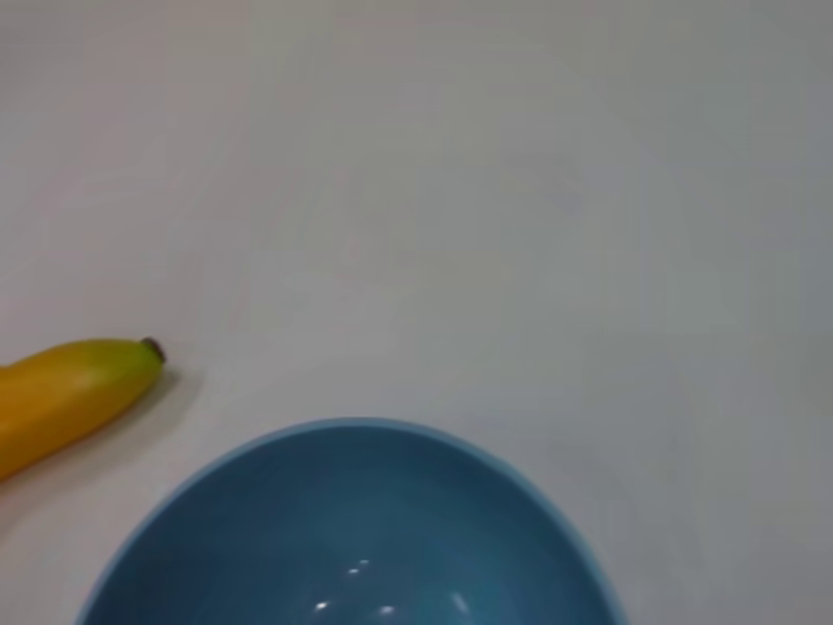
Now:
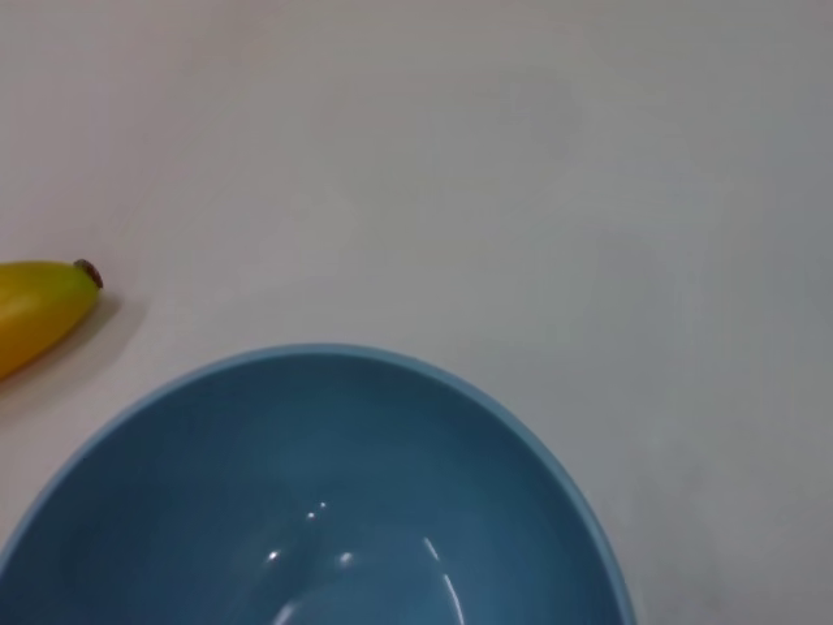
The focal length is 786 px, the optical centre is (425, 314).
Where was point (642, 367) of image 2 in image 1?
[655, 440]
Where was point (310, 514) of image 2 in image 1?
[351, 574]
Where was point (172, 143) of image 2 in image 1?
[227, 230]
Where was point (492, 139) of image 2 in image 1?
[516, 228]
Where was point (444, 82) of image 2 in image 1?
[472, 176]
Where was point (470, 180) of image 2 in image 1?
[496, 265]
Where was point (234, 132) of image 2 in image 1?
[283, 220]
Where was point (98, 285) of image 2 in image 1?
[161, 360]
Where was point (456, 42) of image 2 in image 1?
[483, 139]
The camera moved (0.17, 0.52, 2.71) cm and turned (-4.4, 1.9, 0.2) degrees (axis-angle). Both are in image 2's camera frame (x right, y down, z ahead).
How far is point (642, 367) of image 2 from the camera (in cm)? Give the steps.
Same point in image 1: (655, 440)
Lens distortion: small
Without the rotation = (655, 440) rotated by (4.4, -1.9, -0.2) degrees = (625, 377)
Parallax in x = 625 - 642 = -17 px
Pixels from centre = 625 - 425 = 200 px
Depth = (focal length × move right - pixels from centre × move ahead) / parallax = (786 × 0.17 - 200 × 2.71) / (-17) = (133.62 - 542) / (-17) = -408.38 / (-17) = 24.0 cm
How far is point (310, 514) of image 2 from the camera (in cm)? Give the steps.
Same point in image 1: (351, 574)
Lens distortion: small
Without the rotation = (351, 574) rotated by (4.4, -1.9, -0.2) degrees = (327, 510)
Parallax in x = 327 - 310 = 17 px
Pixels from centre = 327 - 425 = -98 px
Depth = (focal length × move right - pixels from centre × move ahead) / parallax = (786 × 0.17 - (-98) × 2.71) / 17 = (133.62 - (-265.58)) / 17 = 399.2 / 17 = 23.5 cm
